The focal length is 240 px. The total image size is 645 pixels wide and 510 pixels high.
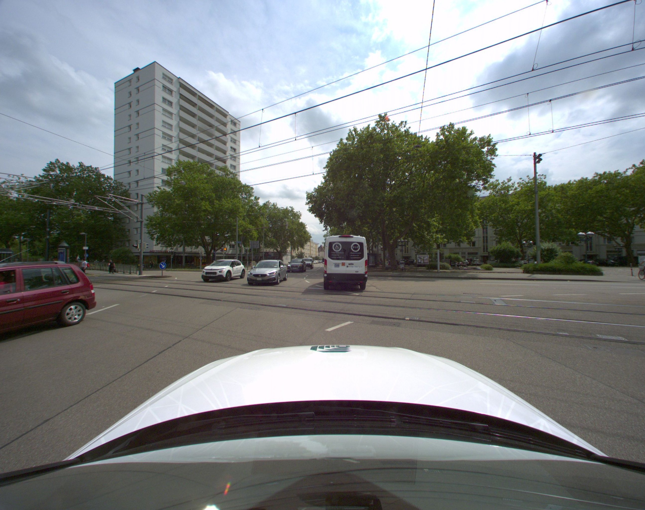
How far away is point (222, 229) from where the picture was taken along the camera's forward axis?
45.9 metres

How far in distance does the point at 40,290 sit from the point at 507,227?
6145cm

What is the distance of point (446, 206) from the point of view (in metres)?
24.3

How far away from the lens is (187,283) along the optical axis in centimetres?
1540

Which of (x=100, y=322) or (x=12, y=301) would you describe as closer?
(x=12, y=301)

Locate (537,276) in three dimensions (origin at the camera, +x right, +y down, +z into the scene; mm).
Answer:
(17612, 1850, 20192)

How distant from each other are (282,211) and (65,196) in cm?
4501

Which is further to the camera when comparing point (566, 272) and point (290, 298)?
point (566, 272)

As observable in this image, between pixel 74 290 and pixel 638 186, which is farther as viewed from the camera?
pixel 638 186

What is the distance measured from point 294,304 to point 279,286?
548 centimetres

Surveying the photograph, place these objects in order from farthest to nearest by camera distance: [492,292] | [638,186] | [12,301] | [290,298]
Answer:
[638,186]
[492,292]
[290,298]
[12,301]

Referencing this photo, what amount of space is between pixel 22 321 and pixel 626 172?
6669 cm

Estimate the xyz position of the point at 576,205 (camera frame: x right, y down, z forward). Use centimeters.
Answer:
(4639, -878, 4494)

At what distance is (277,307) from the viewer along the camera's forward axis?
7.32 metres

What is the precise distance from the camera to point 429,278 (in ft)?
66.5

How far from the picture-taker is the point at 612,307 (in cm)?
686

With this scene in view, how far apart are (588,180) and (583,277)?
3918 cm

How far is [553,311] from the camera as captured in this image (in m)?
6.47

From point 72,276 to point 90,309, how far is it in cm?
95

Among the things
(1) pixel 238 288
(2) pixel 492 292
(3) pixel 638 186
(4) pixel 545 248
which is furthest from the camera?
(3) pixel 638 186

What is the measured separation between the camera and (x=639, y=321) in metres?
5.35

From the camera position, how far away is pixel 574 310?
21.8ft

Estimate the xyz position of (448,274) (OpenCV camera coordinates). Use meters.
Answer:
(11.61, 1.93, 23.09)
